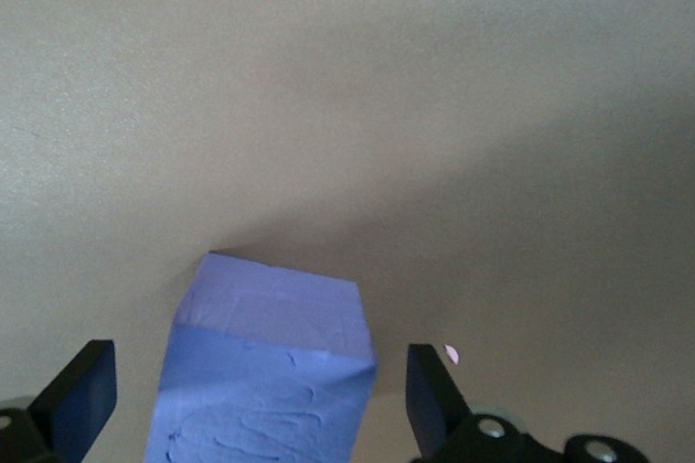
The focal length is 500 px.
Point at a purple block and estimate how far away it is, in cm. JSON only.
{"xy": [270, 366], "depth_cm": 14.1}
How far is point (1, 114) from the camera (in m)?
0.19
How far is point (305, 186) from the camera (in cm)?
19.4
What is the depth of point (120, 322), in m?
0.21
